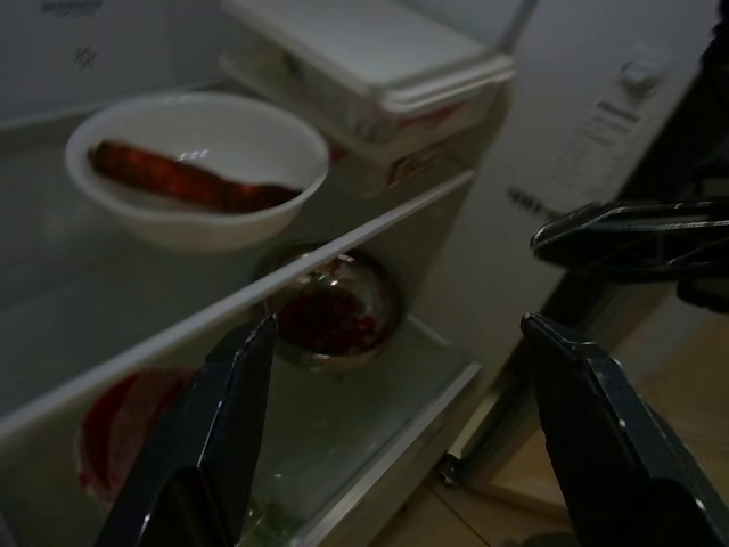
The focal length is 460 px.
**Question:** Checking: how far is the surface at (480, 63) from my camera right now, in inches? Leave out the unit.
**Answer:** 14.6

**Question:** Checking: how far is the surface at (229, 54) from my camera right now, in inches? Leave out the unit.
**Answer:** 16.5

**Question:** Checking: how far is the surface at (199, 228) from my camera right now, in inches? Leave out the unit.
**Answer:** 10.6

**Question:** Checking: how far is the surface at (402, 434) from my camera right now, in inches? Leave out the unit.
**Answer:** 20.3

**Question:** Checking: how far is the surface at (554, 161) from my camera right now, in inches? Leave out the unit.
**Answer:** 16.3

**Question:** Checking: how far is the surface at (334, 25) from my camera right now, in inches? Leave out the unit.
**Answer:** 14.4

